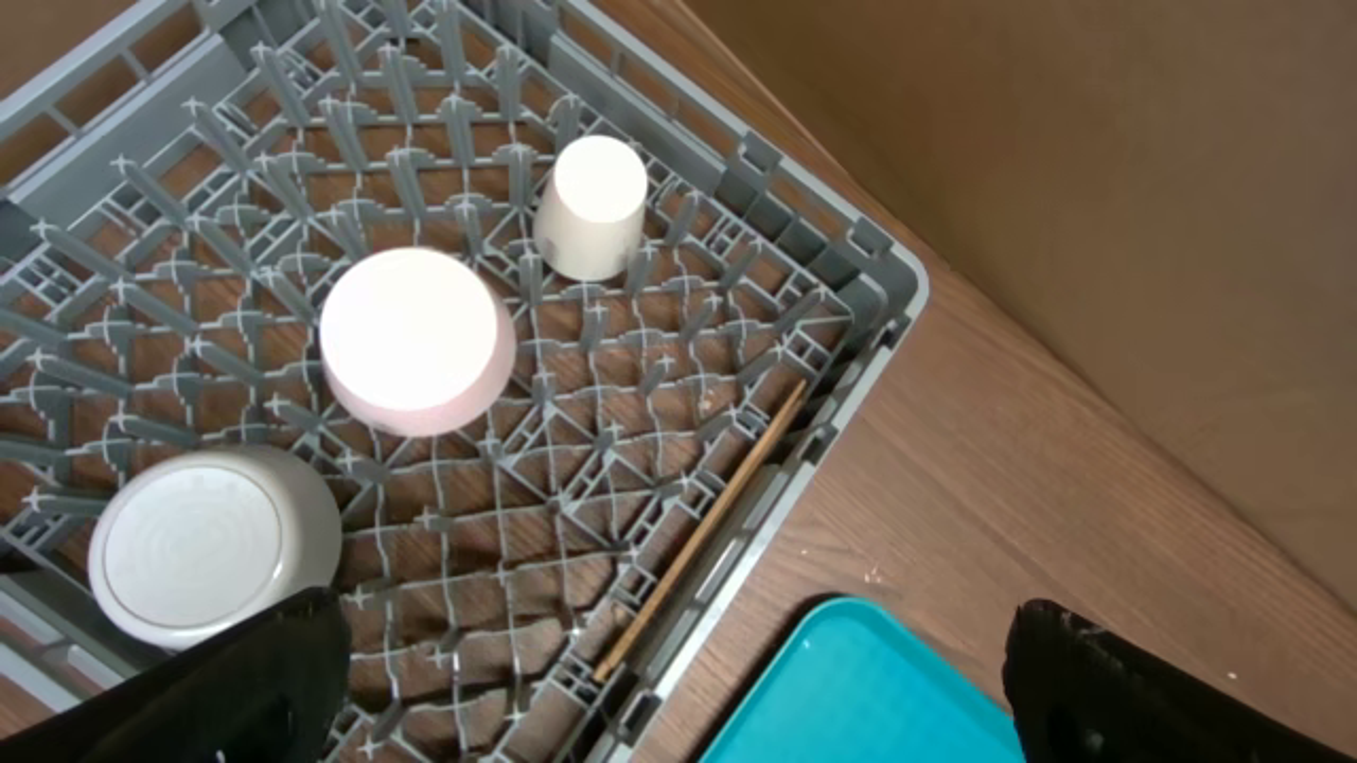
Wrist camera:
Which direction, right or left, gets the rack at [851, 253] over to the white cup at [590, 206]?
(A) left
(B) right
(A)
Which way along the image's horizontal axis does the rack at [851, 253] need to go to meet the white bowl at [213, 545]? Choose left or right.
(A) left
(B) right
(A)
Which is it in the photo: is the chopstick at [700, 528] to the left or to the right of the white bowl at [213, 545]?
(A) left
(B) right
(B)
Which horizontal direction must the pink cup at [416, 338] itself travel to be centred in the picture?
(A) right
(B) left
(A)
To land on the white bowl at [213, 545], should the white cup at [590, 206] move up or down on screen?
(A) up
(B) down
(B)
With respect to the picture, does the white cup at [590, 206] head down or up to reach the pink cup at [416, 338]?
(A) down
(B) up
(A)
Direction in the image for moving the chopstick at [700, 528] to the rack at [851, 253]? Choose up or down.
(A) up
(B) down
(A)
